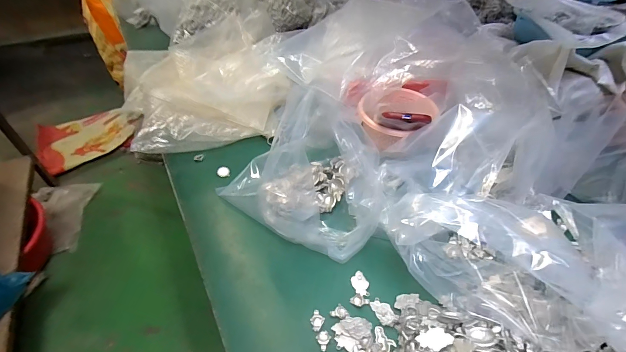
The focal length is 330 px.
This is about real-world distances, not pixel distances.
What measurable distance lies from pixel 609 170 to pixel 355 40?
19.09 inches

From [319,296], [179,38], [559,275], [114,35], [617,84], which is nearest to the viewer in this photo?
[559,275]

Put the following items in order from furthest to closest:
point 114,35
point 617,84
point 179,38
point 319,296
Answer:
point 114,35 > point 179,38 > point 617,84 > point 319,296

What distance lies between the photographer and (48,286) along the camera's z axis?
1.116 m

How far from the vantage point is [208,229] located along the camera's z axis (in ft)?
1.713

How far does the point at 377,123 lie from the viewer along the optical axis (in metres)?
0.586

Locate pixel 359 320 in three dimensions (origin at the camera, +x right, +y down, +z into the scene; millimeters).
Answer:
(58, 180, 415)

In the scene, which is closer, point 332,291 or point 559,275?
point 559,275

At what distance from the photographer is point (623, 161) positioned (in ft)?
1.808

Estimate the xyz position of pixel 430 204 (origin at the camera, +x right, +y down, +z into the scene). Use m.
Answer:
(0.126, 0.030, 0.358)

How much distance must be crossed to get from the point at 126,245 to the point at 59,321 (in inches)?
11.76

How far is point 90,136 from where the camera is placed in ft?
5.095

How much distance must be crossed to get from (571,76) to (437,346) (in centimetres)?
64.5

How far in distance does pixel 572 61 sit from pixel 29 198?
5.281 feet

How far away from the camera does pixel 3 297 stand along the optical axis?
881mm

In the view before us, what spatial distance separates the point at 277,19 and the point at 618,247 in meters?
0.951

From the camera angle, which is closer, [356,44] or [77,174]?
[356,44]

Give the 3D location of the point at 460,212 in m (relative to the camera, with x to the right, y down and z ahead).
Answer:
(0.150, 0.037, 0.339)

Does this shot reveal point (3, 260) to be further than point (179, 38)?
Yes

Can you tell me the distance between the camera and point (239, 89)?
72.2 cm

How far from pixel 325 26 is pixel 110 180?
126.8cm

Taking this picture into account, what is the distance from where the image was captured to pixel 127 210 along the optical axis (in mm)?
1347

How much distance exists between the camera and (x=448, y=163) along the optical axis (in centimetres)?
54.7
